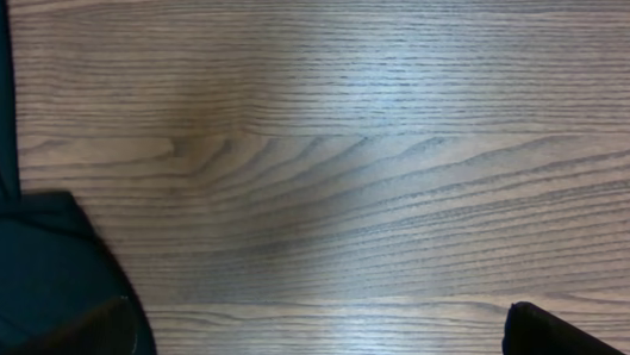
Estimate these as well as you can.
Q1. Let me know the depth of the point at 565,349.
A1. Depth: 2.8 inches.

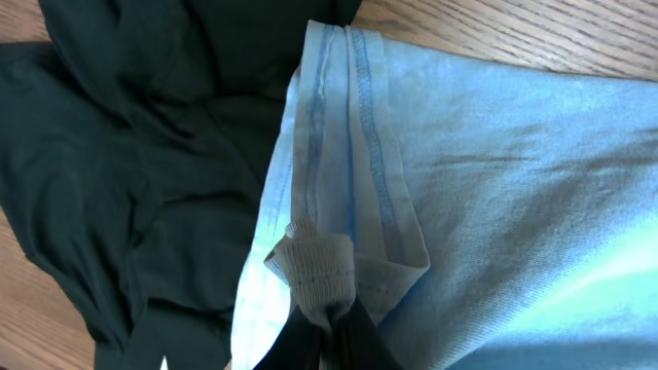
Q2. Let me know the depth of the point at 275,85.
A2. Depth: 8.1 inches.

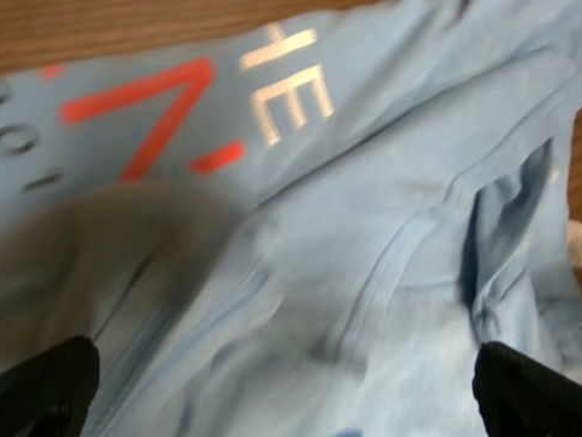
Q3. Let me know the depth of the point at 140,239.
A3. Depth: 6.0 inches.

